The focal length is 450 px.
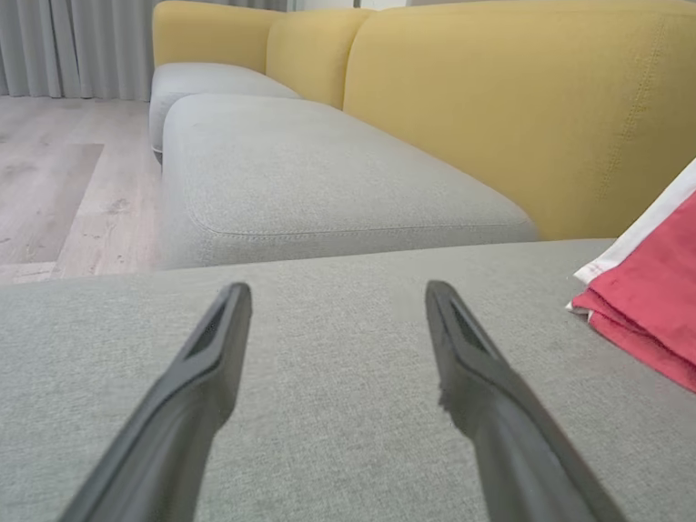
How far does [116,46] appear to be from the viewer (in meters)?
2.92

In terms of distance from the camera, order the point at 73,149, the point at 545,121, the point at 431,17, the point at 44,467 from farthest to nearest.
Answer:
the point at 73,149
the point at 431,17
the point at 545,121
the point at 44,467

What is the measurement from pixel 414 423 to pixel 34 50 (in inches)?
140.07

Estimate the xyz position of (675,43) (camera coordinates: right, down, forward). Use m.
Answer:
(0.454, -0.303, 0.611)

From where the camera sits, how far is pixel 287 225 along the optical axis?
1.833 ft

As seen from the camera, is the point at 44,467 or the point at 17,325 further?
the point at 17,325

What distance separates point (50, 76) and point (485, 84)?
3.10 metres

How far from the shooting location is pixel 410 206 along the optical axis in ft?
2.10

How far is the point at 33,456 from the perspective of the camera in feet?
0.60

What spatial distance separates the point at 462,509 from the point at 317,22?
1.91 meters

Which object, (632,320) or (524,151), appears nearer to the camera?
(632,320)

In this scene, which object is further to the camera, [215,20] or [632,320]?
[215,20]

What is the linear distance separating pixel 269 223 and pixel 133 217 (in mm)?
935

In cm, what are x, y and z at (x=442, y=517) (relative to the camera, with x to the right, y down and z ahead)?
(3.9, 10.7, 18.4)

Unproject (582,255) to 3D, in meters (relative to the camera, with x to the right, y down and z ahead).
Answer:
(0.247, -0.006, 0.474)

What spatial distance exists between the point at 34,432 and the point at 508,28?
37.55 inches

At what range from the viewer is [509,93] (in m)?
0.83

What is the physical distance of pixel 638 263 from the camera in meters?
0.35

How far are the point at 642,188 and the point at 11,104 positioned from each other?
10.551ft

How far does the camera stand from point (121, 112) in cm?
267.6

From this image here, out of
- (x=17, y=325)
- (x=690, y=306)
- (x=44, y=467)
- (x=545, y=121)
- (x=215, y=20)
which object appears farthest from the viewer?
(x=215, y=20)

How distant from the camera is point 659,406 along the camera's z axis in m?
0.26

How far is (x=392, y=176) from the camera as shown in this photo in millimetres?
710
